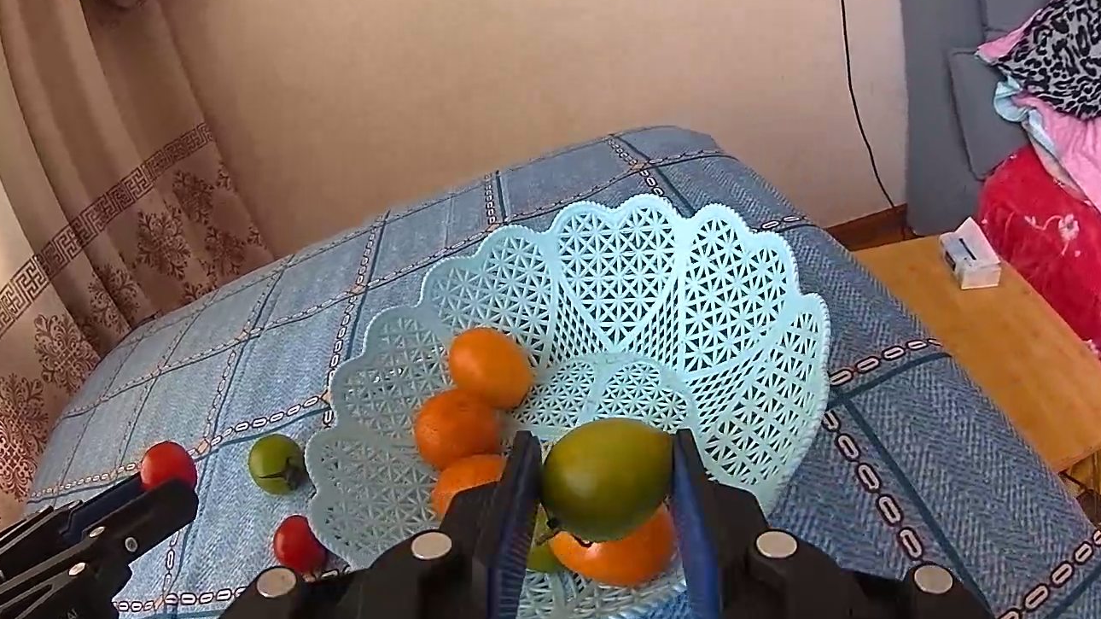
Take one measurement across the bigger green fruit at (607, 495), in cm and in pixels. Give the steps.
Real span: about 2.7 cm
Edges: (607, 419), (607, 540)
Apparent span = 540 - 419 = 121 px
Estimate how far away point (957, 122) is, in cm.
105.4
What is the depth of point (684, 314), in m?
0.250
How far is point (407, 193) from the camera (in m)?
1.134
